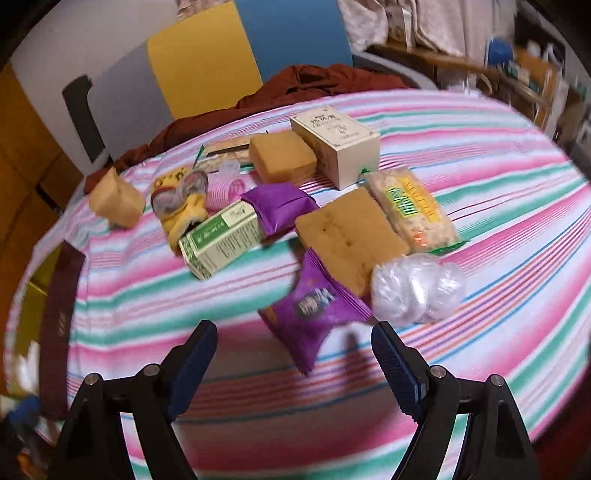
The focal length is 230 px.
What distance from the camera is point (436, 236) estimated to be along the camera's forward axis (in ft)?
0.512

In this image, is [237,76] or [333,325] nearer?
[333,325]

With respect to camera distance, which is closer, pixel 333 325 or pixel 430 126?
pixel 333 325

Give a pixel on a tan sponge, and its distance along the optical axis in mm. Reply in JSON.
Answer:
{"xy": [351, 230], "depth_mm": 158}

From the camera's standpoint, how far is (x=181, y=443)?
0.355 feet

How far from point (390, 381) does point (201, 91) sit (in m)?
0.982

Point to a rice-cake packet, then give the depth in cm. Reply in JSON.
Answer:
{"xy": [411, 207], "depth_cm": 17.3}

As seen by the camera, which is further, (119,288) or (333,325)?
(119,288)

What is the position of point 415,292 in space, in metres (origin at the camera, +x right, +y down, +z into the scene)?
(0.069, 0.029, 0.117)

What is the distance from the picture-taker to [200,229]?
0.186 meters

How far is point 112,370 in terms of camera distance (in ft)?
0.498

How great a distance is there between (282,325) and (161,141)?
0.456 m

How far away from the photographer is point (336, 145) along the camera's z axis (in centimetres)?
19.2

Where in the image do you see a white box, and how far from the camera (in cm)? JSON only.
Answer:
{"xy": [336, 143], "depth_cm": 19.3}

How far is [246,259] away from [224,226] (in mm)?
35

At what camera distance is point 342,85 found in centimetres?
50.8

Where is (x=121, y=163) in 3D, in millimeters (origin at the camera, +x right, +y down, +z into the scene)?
(-475, -222, 477)

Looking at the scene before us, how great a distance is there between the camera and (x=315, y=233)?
0.162 metres

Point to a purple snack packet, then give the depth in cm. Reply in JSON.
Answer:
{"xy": [313, 309], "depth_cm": 12.6}

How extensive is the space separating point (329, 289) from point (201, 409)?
0.425 ft

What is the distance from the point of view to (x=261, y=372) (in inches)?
5.41

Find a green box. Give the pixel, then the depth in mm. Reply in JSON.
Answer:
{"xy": [223, 237], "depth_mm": 176}
